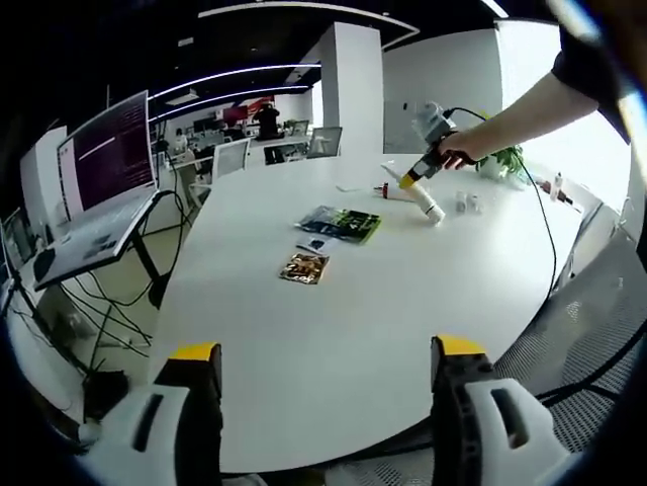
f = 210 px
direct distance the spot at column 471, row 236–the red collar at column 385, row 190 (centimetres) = 26
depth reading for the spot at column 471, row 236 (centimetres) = 39
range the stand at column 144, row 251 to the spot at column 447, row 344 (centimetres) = 73
